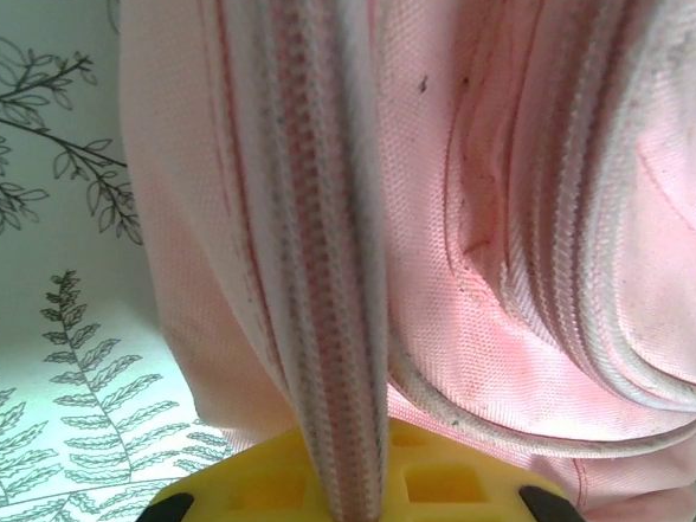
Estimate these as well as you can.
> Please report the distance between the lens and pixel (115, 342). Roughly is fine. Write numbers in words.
Four inches.
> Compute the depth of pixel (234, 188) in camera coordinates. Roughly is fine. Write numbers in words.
Two inches.
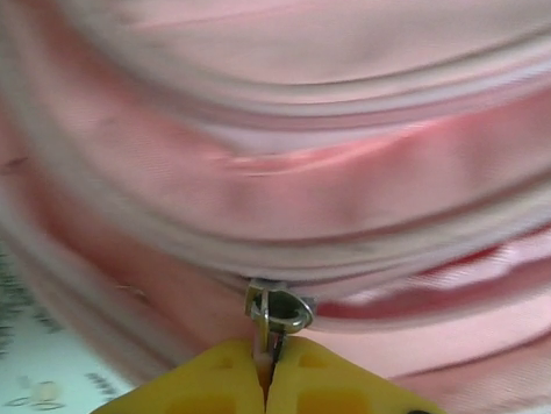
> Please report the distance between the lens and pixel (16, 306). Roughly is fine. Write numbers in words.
Seven inches.
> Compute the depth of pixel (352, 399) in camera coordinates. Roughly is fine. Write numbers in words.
Three inches.
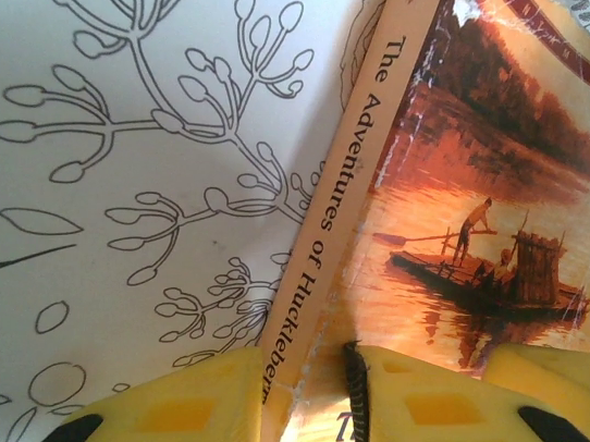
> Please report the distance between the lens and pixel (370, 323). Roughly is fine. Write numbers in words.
Four inches.
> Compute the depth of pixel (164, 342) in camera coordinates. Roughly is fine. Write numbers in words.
Three inches.
